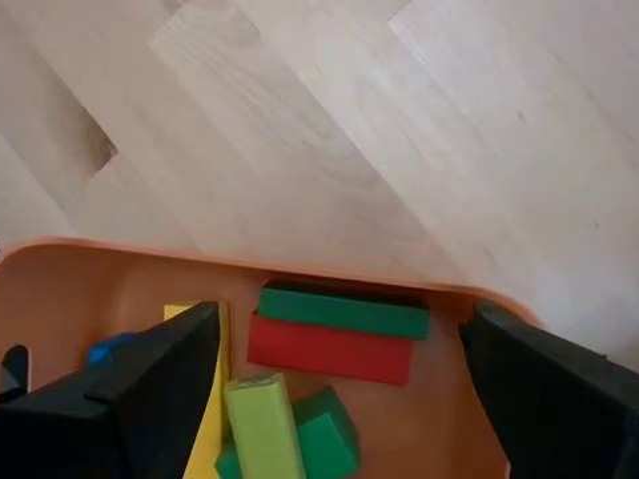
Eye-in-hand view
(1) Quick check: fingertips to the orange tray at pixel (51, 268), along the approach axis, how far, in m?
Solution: about 0.062m
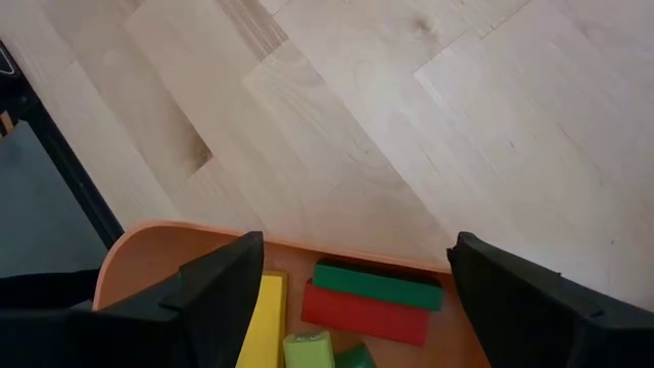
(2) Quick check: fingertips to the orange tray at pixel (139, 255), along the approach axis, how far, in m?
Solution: about 0.052m
